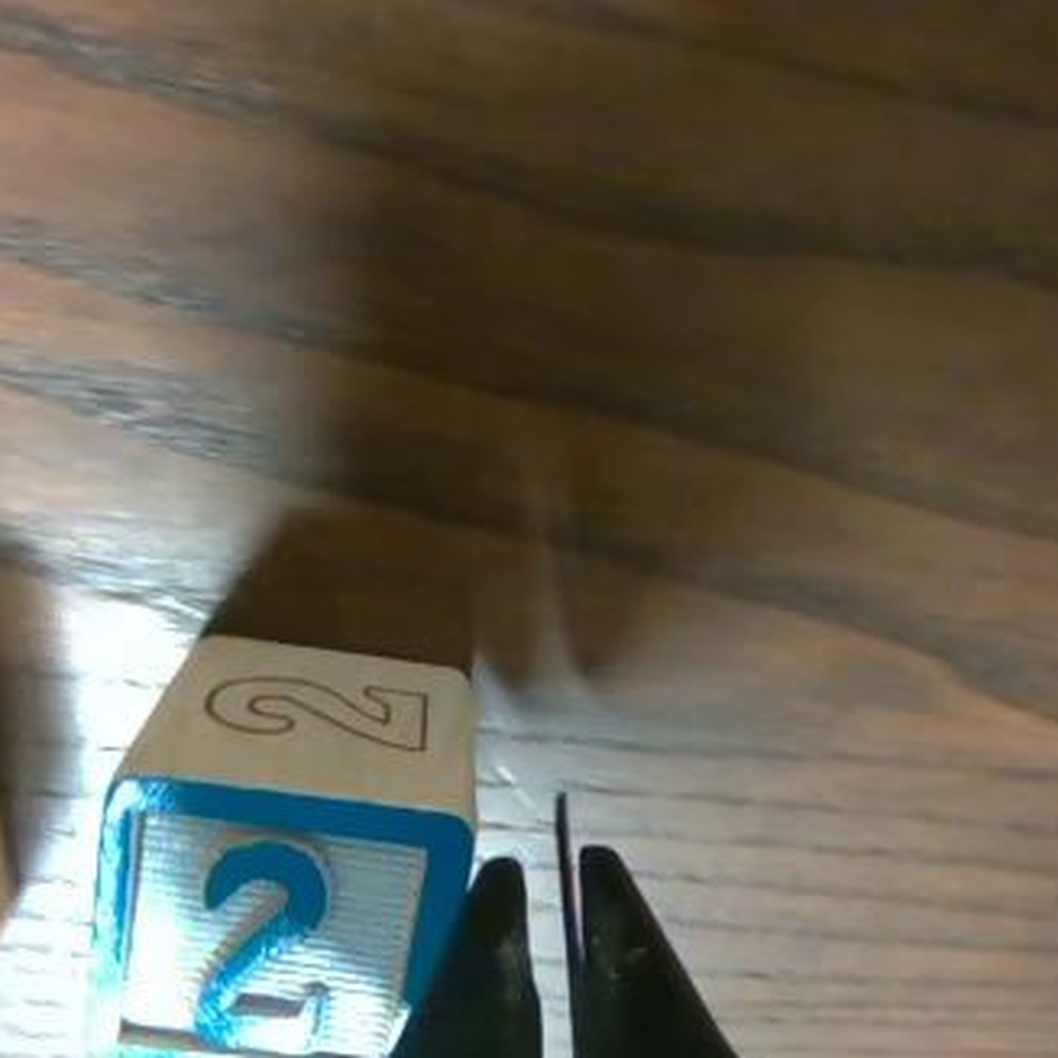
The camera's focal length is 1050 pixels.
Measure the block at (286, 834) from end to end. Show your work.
Physical span ≈ 3.8 cm
Endpoints: (270, 1056), (301, 649)
Span in pixels = sqrt((301 - 270)^2 + (1056 - 649)^2) = 408 px
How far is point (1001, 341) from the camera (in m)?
0.107
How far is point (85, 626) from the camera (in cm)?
10.8
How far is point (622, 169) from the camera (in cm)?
10.0
